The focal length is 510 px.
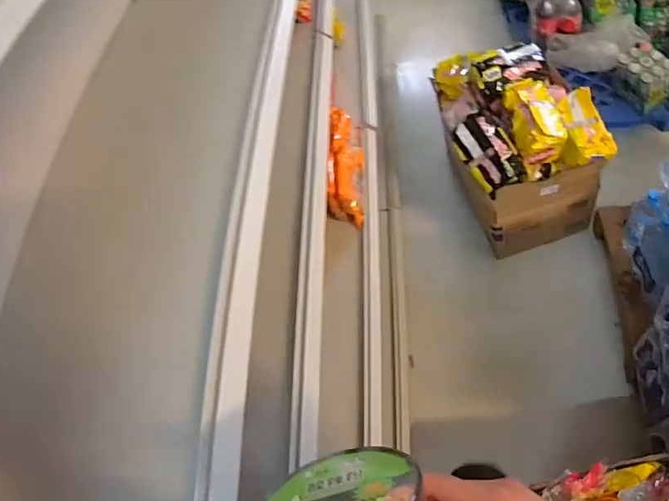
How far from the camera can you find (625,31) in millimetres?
1505

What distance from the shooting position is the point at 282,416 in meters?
0.705

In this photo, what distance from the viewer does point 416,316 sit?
5.261ft

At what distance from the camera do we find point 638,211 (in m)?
1.303

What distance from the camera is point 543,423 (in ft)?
4.400

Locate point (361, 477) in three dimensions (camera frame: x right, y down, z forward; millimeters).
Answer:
(18, 156, 324)

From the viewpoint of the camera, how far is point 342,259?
1.242 meters

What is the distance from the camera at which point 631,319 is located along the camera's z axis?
4.701 feet

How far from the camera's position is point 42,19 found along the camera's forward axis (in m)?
0.852

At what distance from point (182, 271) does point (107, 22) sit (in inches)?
28.13

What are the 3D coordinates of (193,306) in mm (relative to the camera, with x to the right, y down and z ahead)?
(-156, 63, 547)

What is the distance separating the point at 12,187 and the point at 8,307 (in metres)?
0.349

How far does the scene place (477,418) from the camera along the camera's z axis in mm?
1383

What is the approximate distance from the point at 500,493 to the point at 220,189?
46.6 cm

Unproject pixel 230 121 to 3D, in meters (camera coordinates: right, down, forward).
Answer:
(-0.143, -0.177, 0.672)

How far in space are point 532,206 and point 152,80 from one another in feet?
3.758
